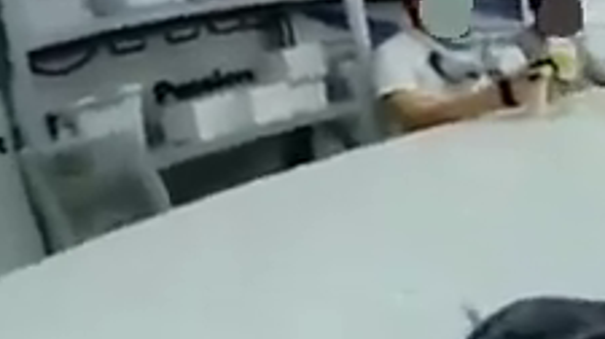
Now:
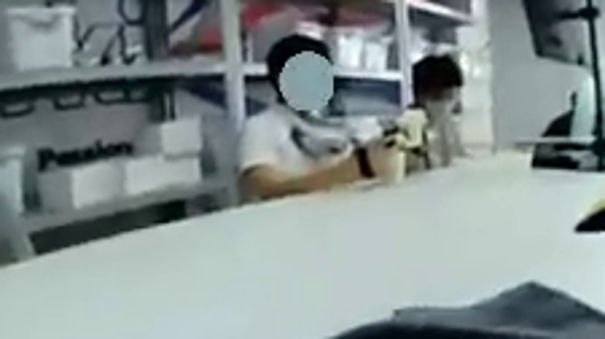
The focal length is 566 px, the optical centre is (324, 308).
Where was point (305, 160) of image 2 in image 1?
[446, 86]
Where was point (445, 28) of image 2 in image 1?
out of view
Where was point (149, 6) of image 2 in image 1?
out of view
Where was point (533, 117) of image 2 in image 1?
out of view
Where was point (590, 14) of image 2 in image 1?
out of view
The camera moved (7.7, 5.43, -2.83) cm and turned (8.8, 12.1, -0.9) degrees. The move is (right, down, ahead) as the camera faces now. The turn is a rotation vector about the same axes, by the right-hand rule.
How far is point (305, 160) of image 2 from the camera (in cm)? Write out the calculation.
Match in image 1: (446, 86)
Lens distortion: too large to triangulate
Estimated depth ~ 167.6 cm
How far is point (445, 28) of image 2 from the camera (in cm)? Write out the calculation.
Match in image 1: out of view, so can't triangulate
Estimated depth ~ 482.0 cm
